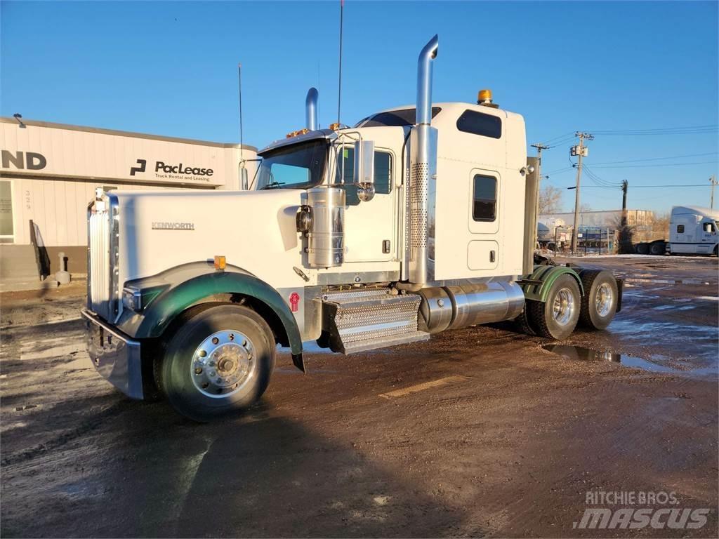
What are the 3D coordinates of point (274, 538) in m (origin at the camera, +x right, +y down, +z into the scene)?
(-0.46, 1.45, 2.60)

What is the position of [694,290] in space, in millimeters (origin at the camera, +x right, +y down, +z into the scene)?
(9888, 611, 14195)

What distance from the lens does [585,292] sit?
26.5 feet

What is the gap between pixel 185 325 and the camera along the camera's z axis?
13.1 feet

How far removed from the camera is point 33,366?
6020 mm

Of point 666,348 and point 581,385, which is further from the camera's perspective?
point 666,348

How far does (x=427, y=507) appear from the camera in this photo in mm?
2904

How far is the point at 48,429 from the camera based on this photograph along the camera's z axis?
405cm

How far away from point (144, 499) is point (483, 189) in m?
5.07

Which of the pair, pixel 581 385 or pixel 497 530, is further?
pixel 581 385

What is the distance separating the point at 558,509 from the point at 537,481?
0.32 meters

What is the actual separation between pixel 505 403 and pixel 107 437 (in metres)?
3.55

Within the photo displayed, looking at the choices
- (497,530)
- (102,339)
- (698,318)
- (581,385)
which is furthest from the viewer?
(698,318)

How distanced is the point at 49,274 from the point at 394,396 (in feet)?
48.1

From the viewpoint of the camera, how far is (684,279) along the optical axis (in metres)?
17.6

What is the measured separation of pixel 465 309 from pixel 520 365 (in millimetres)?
961

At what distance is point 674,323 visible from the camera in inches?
350

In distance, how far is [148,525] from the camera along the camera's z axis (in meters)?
2.71

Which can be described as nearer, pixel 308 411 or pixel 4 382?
pixel 308 411

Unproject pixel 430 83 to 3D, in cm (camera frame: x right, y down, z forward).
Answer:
(79, -208, 539)

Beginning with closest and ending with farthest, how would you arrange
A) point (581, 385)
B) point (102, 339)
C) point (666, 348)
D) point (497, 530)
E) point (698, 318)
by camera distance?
1. point (497, 530)
2. point (102, 339)
3. point (581, 385)
4. point (666, 348)
5. point (698, 318)

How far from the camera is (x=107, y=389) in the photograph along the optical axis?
508 centimetres

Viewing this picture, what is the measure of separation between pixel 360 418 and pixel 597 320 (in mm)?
5661
